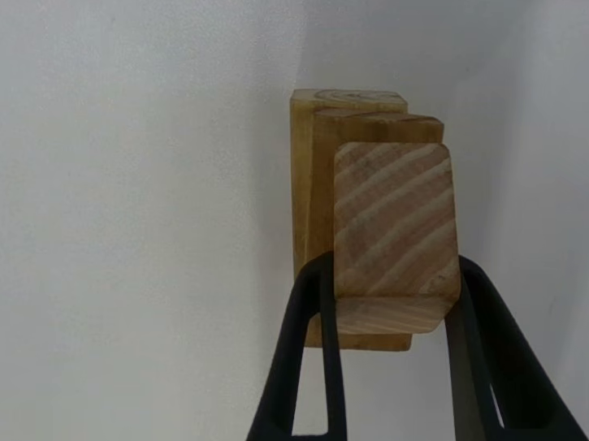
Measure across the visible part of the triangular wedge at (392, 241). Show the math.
True span ~ 2.5 cm
Edges: (332, 245), (457, 237)
Apparent span = sqrt((457 - 332)**2 + (245 - 237)**2) = 125 px
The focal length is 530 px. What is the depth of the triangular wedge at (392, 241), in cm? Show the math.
Depth = focal length * true span / apparent span = 530 * 2.5 / 125 = 10.6 cm
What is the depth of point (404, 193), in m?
0.108
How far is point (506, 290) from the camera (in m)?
0.183
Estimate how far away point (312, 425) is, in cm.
20.5
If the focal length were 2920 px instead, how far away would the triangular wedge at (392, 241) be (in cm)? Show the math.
Depth = focal length * true span / apparent span = 2920 * 2.5 / 125 = 58.4 cm
